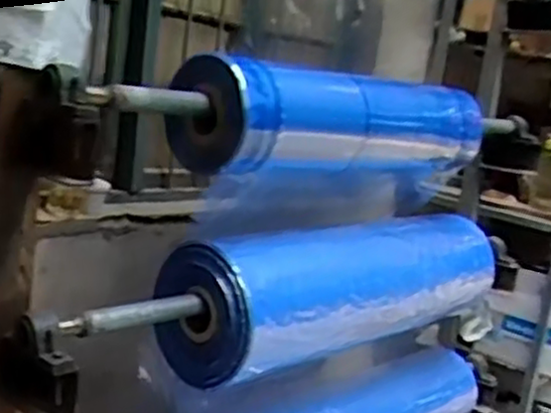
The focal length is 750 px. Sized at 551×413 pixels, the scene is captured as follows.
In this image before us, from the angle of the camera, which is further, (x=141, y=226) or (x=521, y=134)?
(x=521, y=134)

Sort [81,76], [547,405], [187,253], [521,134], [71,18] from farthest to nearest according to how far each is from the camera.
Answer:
[547,405], [521,134], [187,253], [71,18], [81,76]

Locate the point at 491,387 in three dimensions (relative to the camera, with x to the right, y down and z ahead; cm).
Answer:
(69.7, 58.4, 244.0)

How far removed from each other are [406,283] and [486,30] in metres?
0.98

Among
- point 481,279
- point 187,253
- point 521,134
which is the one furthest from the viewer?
point 521,134

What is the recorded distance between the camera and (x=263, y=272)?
140.1 centimetres

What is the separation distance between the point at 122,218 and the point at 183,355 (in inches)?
18.06

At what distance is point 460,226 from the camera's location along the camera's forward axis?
6.694 ft

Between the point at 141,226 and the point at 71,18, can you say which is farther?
the point at 141,226

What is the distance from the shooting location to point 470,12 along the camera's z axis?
242.2 centimetres

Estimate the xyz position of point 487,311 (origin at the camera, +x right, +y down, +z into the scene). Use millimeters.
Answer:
(677, 334, 2415)

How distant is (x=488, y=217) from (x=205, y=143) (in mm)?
1535

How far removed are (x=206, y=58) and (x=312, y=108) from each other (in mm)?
345

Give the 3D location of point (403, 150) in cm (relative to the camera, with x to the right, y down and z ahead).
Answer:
(29.4, -12.9, 173.3)

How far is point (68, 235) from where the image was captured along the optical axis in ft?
5.55

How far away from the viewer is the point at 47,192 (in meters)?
1.67

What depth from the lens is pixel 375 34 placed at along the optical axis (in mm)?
2362

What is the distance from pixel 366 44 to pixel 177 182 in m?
0.82

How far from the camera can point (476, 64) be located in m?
2.40

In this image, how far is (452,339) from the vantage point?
8.014ft

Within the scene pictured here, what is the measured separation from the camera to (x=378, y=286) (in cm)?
165.9

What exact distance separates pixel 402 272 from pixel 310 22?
0.61 meters

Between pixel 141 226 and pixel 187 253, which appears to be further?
pixel 141 226
